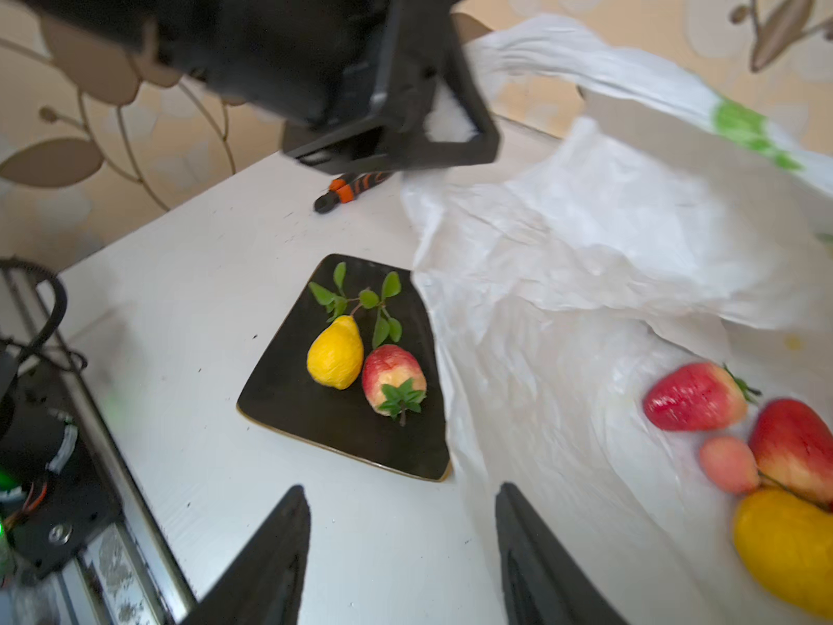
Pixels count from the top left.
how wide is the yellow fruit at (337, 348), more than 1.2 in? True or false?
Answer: true
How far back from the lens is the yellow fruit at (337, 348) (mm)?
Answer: approx. 309 mm
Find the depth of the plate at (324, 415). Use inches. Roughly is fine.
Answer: approx. 13 in
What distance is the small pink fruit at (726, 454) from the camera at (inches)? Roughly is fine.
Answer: approx. 11 in
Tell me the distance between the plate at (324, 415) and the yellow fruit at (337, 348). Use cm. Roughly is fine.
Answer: approx. 6 cm
